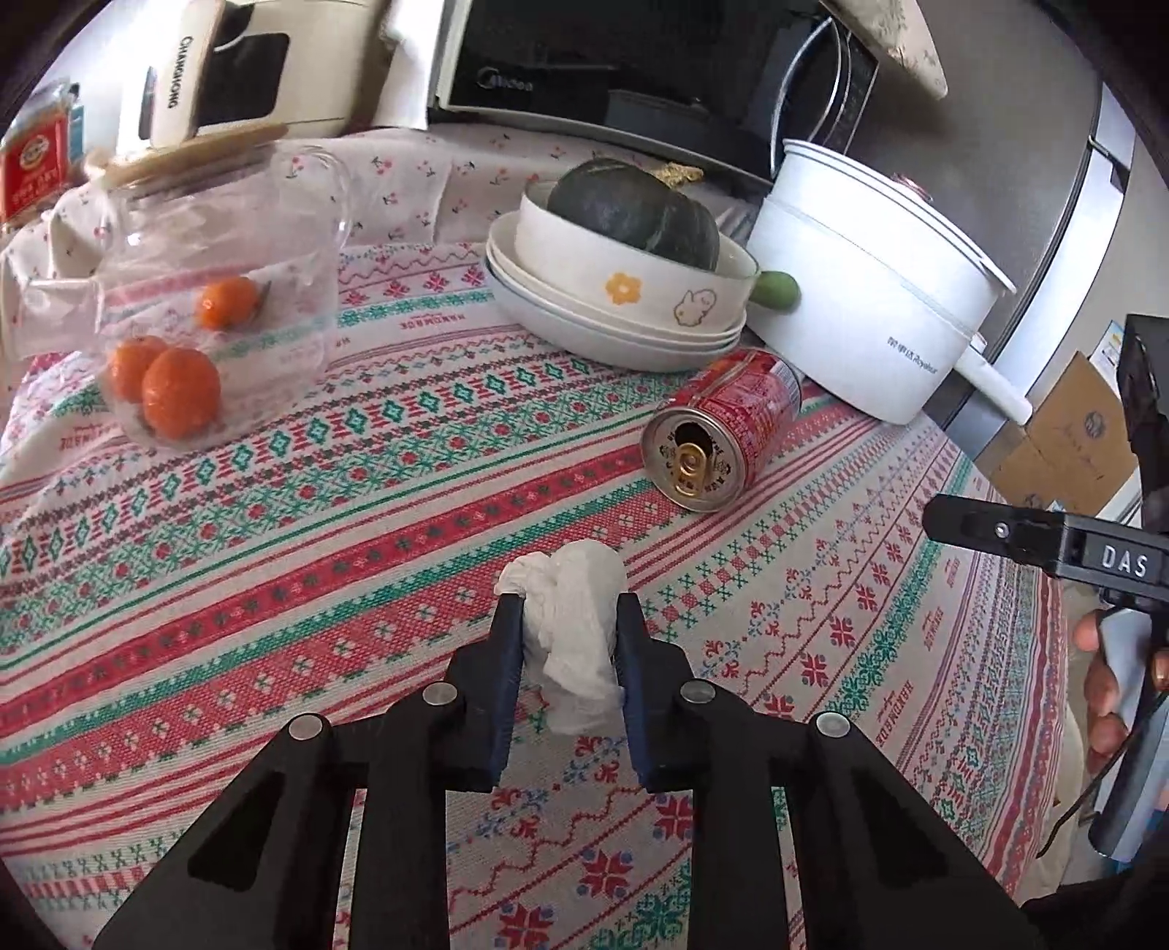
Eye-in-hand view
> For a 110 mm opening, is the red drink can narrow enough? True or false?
true
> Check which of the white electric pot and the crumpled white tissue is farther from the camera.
the white electric pot
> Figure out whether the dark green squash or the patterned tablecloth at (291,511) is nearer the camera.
the patterned tablecloth
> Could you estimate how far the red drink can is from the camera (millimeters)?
161 mm
